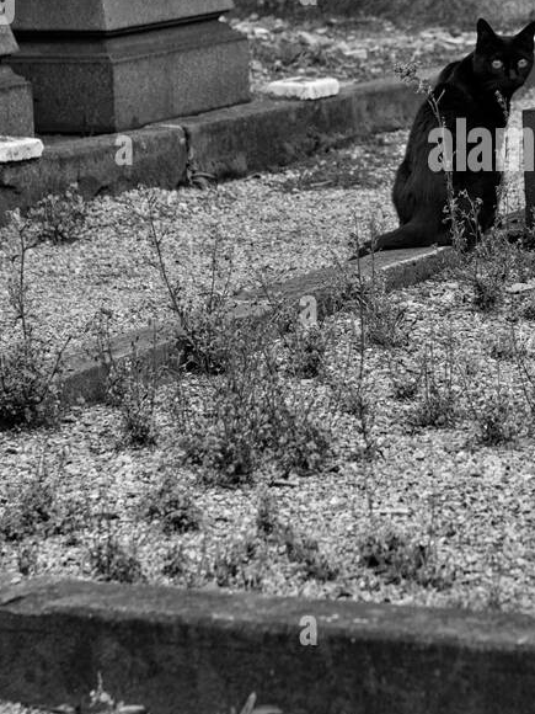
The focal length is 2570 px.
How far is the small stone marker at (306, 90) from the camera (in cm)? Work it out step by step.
Opposite edges: (262, 90), (340, 88)
True size across the view ≈ 31.3 cm
Apparent size = √((340 - 262)² + (90 - 88)²) = 78 px
Distance = focal length × true size / apparent size = 2570 × 31.3 / 78 = 1031.3 cm
